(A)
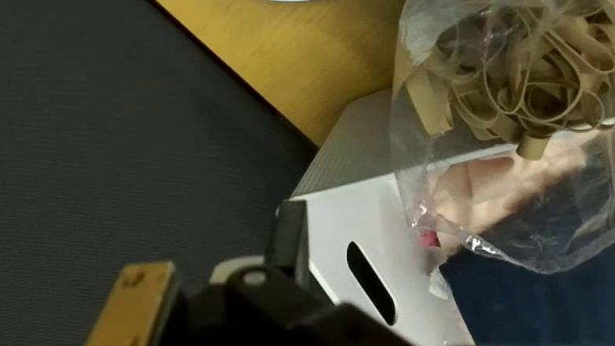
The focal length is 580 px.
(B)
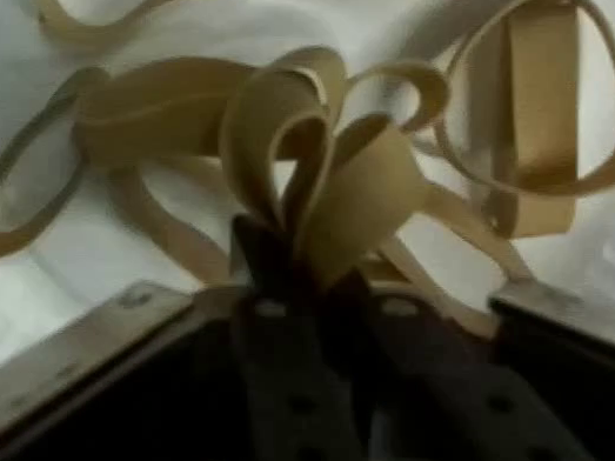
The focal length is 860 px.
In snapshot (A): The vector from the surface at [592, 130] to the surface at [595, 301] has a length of 17.6cm.
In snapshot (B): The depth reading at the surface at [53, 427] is 9.7cm.
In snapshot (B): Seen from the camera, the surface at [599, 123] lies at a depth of 20.4cm.
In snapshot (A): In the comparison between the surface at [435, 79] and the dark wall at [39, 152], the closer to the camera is the surface at [435, 79].
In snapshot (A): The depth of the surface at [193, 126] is 56.2cm.
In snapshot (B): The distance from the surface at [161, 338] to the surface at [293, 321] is 1.9cm.
